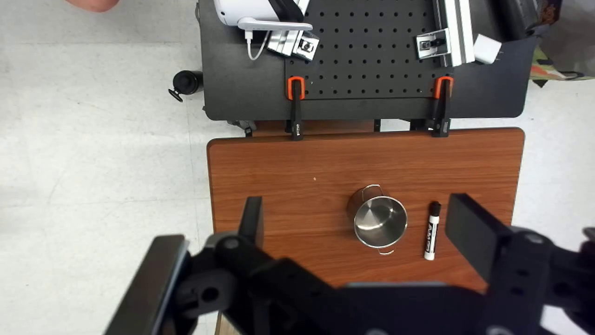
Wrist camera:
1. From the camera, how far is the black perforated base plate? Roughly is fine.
24 inches
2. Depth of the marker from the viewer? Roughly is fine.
27 inches
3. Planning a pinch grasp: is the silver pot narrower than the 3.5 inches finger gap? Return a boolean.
false
